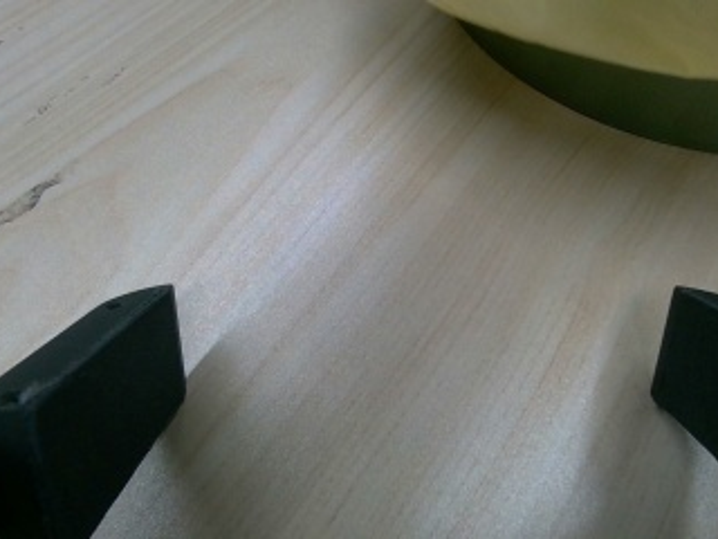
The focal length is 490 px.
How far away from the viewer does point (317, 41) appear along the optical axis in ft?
0.472

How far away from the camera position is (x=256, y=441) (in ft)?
0.310

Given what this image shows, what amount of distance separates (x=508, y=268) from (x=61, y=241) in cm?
10.3

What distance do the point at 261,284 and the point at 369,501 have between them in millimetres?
50

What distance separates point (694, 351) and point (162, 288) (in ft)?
0.287

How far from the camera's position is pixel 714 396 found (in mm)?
73

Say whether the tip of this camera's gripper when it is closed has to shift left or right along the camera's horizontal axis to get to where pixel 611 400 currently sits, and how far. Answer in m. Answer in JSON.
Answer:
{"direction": "right", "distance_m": 0.038}

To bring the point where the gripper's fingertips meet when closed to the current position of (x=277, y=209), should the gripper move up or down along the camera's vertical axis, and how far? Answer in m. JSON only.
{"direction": "up", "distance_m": 0.022}

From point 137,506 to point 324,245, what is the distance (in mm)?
63

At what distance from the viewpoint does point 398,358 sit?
101 mm

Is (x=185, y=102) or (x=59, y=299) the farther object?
(x=185, y=102)

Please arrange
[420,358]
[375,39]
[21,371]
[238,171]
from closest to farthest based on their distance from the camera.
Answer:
1. [21,371]
2. [420,358]
3. [238,171]
4. [375,39]

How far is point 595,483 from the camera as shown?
8.9 cm

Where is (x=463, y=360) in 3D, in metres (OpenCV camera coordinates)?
(0.022, 0.019, 0.101)

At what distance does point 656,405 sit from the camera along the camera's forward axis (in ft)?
0.314

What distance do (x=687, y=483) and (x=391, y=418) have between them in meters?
0.057

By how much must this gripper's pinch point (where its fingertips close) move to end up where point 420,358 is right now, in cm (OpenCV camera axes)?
(0.0, 1.1, -1.2)

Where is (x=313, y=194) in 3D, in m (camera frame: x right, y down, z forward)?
(-0.011, -0.018, 0.120)

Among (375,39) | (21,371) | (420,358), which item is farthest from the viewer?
(375,39)

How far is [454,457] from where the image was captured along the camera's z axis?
0.303ft

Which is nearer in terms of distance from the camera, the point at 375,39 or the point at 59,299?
the point at 59,299

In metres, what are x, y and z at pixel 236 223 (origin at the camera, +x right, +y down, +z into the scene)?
(-0.029, -0.011, 0.116)

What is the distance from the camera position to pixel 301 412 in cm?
9.7

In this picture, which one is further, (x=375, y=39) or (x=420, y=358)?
(x=375, y=39)

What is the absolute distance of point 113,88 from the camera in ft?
0.448

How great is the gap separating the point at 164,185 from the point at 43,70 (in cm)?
5.8

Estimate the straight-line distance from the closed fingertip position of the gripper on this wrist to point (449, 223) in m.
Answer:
0.020
